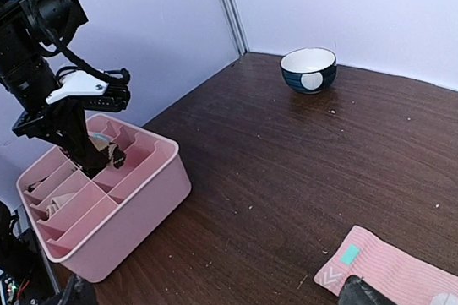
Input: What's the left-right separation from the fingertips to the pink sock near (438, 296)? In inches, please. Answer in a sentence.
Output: The side-to-side move that centers the gripper on the pink sock near (438, 296) is 8.5 inches right.
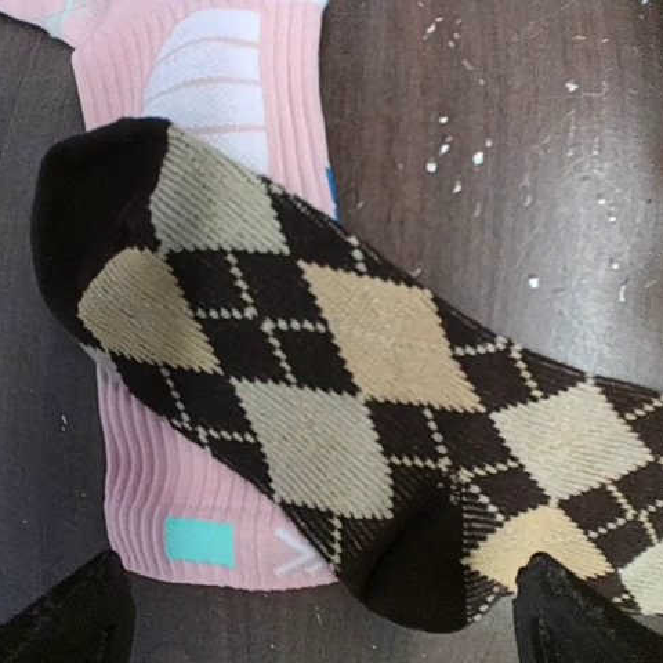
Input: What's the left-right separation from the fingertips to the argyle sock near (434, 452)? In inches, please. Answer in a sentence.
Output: The side-to-side move that centers the gripper on the argyle sock near (434, 452) is 1.2 inches right.
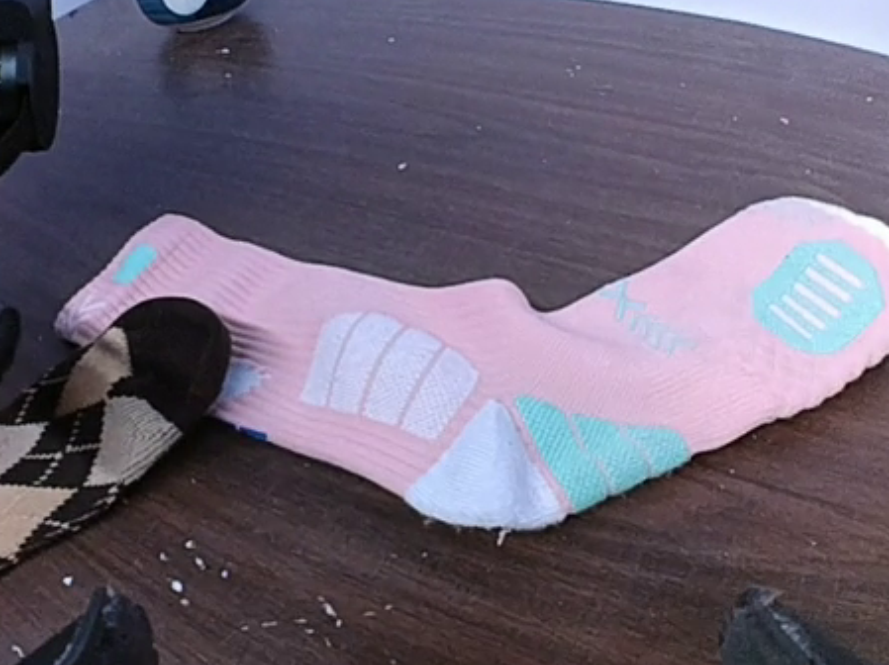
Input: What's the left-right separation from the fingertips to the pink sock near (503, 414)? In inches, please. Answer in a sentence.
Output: The side-to-side move that centers the gripper on the pink sock near (503, 414) is 0.9 inches right.
